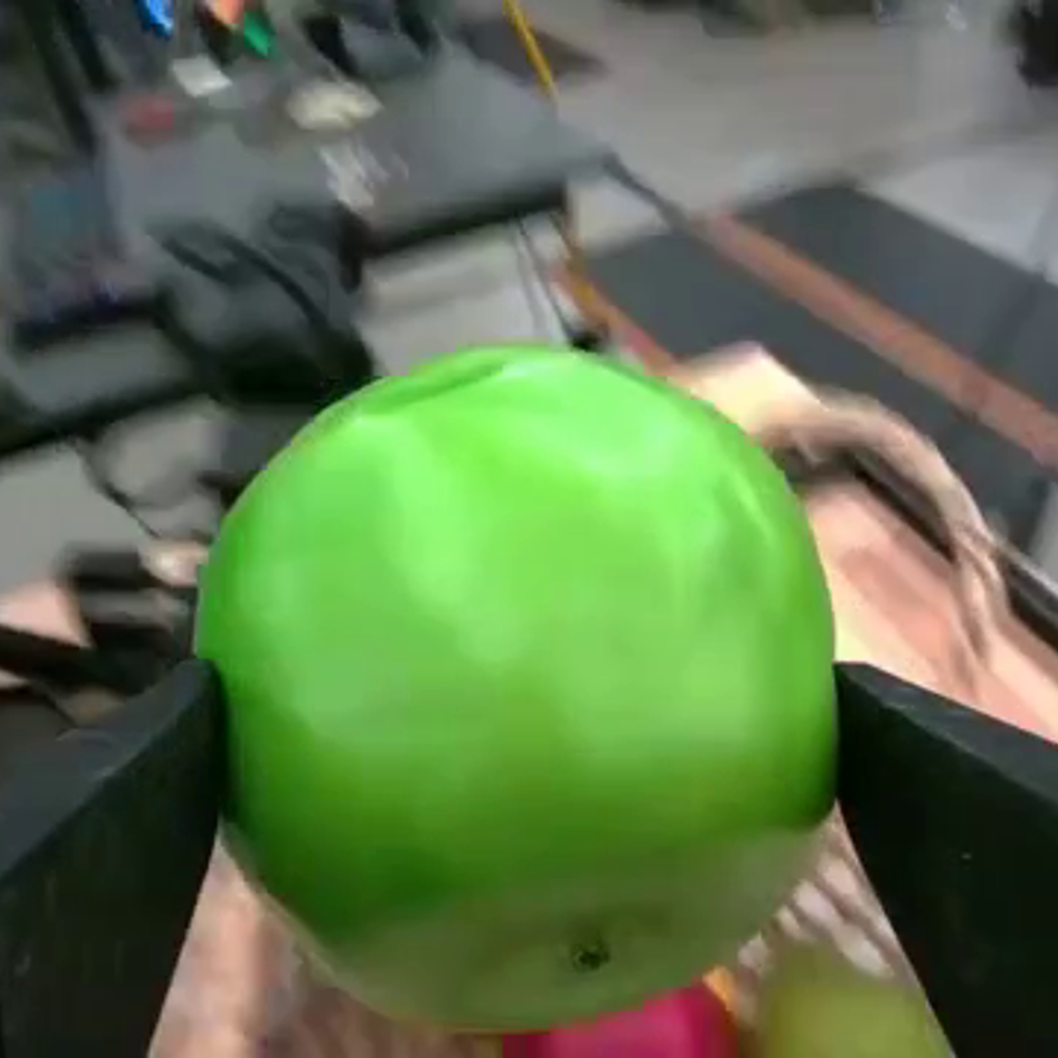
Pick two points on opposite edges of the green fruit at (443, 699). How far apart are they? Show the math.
Real size ~ 6.3 cm
Edges: (230, 735), (830, 634)
Apparent size = sqrt((830 - 230)**2 + (735 - 634)**2) = 608 px
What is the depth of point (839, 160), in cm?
304.0
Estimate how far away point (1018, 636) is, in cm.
56.9
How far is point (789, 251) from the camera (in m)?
2.633
